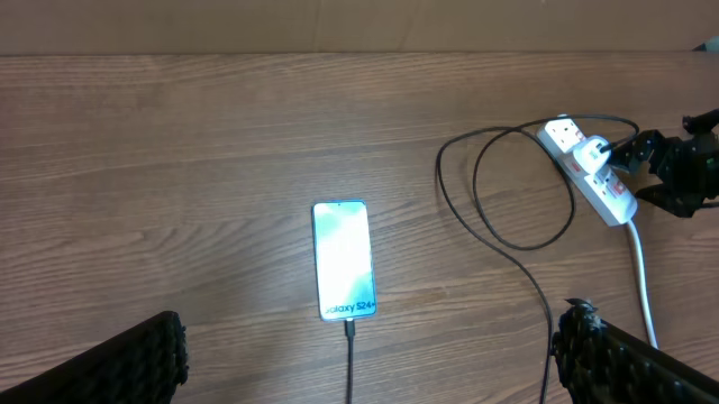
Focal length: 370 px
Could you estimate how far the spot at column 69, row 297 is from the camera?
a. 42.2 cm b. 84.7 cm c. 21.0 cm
a
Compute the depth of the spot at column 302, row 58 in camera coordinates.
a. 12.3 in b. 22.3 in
b
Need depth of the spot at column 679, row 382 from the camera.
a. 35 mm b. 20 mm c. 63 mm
c
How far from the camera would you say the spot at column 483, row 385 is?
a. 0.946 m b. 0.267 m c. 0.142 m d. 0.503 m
d
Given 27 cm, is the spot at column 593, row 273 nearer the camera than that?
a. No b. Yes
a
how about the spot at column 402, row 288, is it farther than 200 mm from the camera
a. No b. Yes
b
